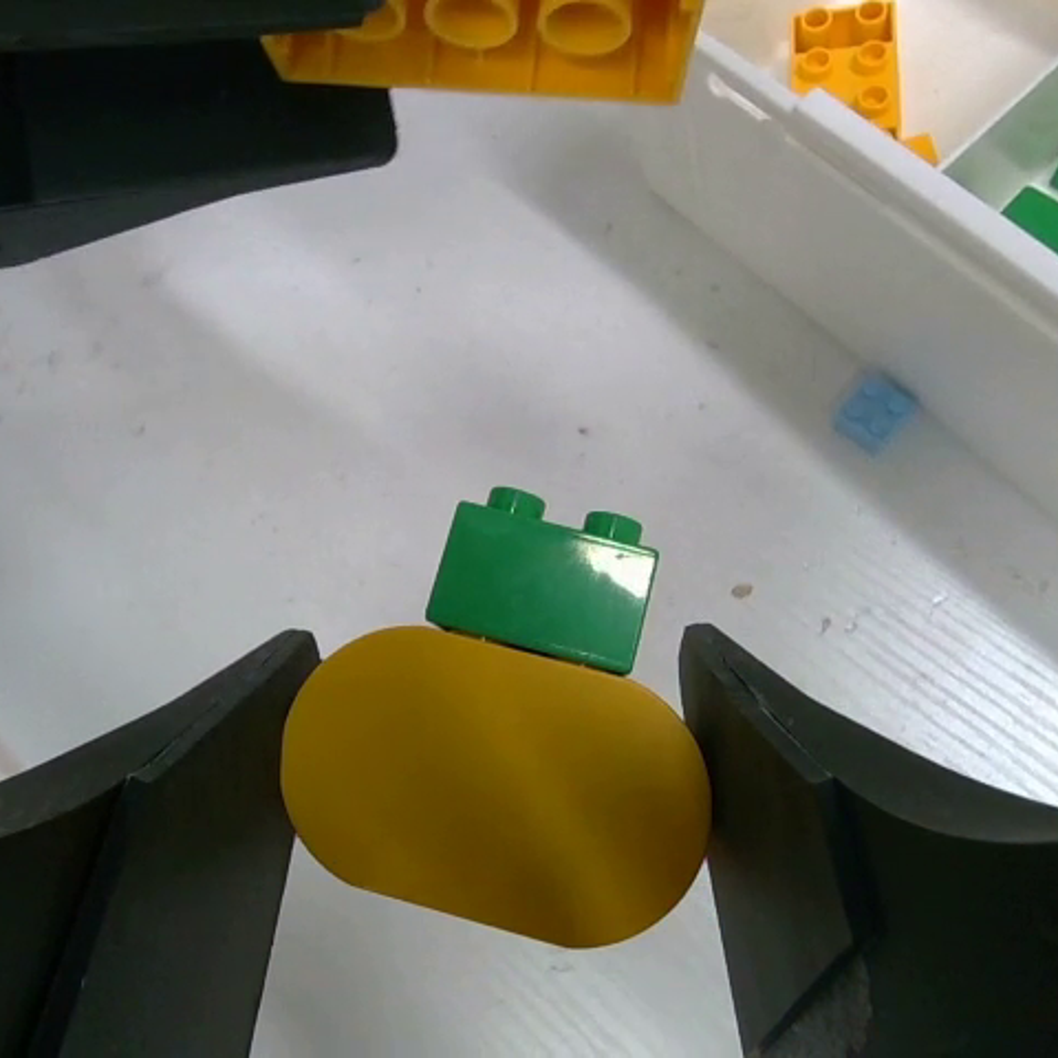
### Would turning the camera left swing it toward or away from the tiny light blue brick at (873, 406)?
away from

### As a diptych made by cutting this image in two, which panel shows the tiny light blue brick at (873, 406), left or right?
right

